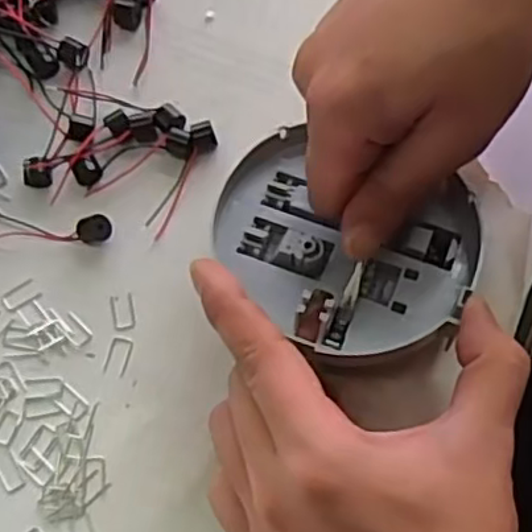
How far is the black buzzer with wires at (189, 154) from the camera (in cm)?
32.9
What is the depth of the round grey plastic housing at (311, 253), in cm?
29.6
